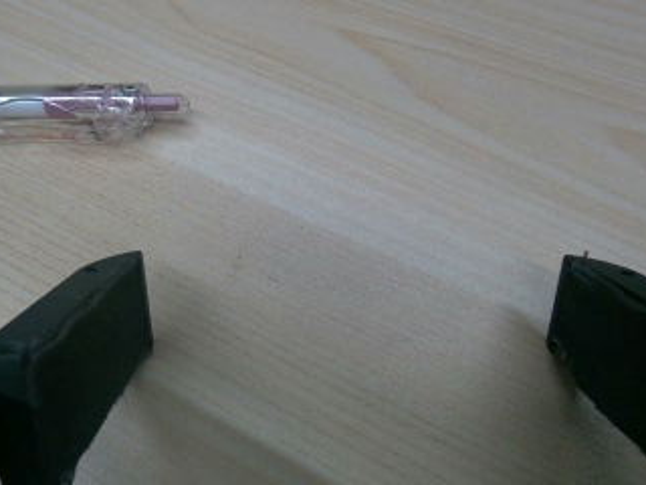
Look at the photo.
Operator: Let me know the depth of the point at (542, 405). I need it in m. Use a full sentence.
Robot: The camera sees the point at (542, 405) at a depth of 0.094 m.
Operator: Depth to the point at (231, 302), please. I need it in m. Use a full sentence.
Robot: Judging by eye, the point at (231, 302) is 0.102 m from the camera.
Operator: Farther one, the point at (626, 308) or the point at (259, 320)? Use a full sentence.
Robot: Comparing the point at (626, 308) with the point at (259, 320), the object at greater depth is the point at (259, 320).
